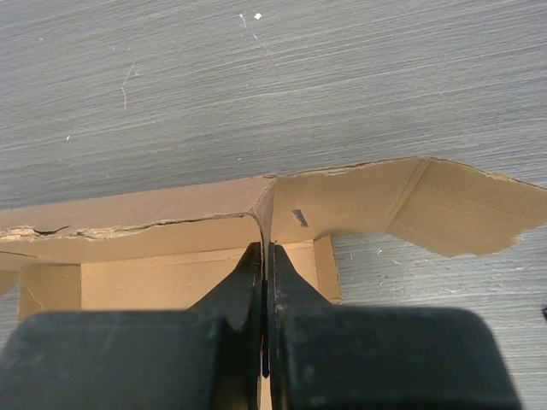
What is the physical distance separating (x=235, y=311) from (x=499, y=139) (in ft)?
1.058

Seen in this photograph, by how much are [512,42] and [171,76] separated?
343 millimetres

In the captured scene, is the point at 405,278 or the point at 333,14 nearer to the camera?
the point at 405,278

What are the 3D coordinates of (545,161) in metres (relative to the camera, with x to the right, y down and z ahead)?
(0.242, -0.041, 0.290)

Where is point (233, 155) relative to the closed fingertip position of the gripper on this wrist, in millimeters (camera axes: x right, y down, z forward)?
(-34, -73, 199)

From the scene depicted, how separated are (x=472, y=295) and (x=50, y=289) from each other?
39.6 cm

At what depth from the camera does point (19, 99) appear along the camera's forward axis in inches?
16.40

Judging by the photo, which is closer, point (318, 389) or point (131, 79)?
point (318, 389)

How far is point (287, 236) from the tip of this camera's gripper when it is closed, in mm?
142

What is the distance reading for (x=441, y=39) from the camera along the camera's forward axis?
322 mm

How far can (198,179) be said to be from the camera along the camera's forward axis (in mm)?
352

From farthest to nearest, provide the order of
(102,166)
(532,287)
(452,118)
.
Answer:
(102,166)
(452,118)
(532,287)

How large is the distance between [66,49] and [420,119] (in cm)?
42.3

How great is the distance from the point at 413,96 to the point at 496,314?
0.686ft

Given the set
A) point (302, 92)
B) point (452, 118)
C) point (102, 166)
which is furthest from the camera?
point (102, 166)

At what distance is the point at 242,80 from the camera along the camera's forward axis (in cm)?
35.9

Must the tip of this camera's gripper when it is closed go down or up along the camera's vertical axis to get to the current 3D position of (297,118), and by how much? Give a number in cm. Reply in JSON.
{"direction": "up", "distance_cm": 11.0}

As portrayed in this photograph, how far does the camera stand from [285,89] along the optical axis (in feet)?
1.140

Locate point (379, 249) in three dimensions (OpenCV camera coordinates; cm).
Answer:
(10.1, 3.8, 30.7)

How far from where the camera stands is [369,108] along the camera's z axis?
1.074 ft

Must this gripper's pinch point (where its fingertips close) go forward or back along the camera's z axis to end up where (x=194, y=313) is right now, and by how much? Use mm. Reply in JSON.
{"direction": "back", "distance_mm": 114}

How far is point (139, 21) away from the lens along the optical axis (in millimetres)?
396

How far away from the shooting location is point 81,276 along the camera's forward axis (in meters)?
0.358

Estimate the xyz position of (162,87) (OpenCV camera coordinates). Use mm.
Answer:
(-120, -137, 377)

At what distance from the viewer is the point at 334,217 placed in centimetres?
23.8

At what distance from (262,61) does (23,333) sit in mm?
367

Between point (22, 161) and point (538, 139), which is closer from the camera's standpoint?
point (538, 139)
